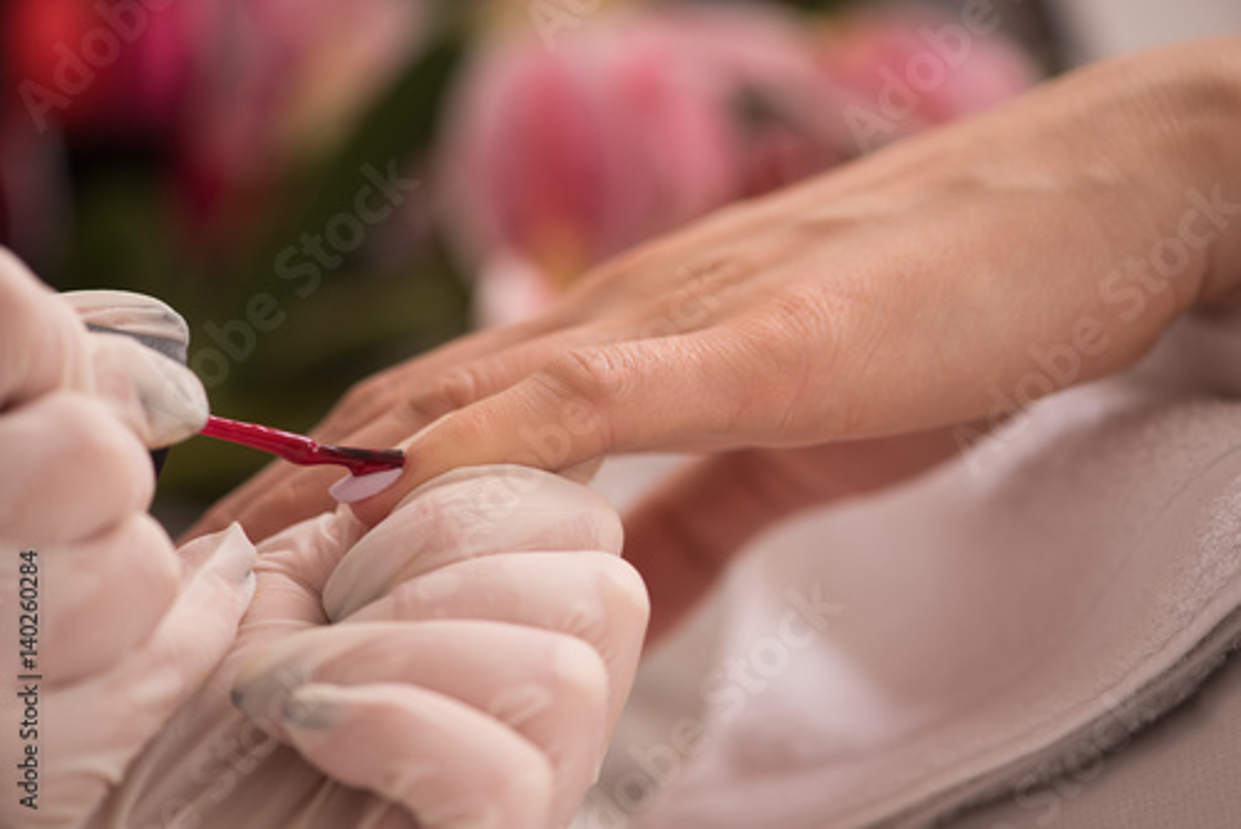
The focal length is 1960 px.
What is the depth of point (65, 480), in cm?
23.6
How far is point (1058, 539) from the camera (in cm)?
37.2
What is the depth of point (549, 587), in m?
0.261
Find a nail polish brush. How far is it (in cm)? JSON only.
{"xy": [301, 448], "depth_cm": 28.5}
